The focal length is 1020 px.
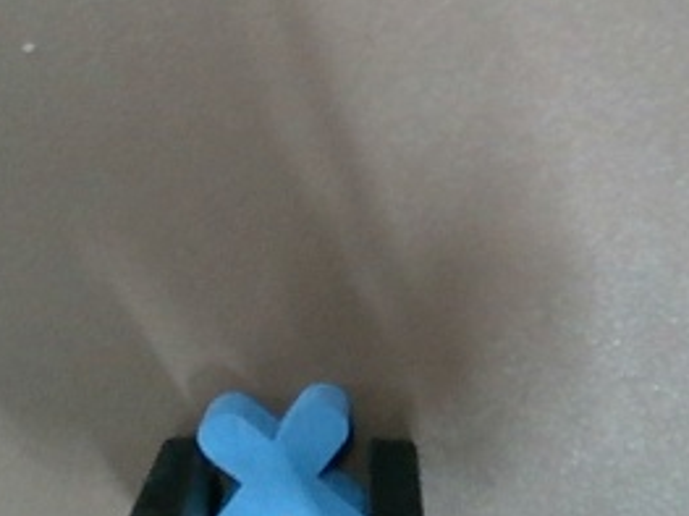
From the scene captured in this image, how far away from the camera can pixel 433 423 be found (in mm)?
156

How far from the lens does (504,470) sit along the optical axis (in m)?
0.158

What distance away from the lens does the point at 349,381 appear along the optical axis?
154mm

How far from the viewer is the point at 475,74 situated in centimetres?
14.1

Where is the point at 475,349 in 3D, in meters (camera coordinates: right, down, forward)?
(0.019, 0.013, 0.152)

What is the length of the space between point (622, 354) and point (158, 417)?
0.070m

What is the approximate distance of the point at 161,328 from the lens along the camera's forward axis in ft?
0.500

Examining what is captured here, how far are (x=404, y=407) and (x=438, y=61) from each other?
0.052 metres

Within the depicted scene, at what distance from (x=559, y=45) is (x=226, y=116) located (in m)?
0.048

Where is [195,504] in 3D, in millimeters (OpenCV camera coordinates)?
(-22, 36, 152)

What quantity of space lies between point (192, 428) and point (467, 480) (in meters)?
0.043

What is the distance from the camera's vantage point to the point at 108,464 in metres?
0.159

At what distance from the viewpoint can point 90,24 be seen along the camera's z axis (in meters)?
0.140

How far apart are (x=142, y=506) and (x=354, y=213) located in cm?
5.0

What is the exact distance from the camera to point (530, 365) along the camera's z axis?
153 mm

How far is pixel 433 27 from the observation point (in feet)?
0.457

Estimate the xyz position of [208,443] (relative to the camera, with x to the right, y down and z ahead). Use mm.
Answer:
(-20, 27, 151)

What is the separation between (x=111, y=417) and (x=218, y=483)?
19mm
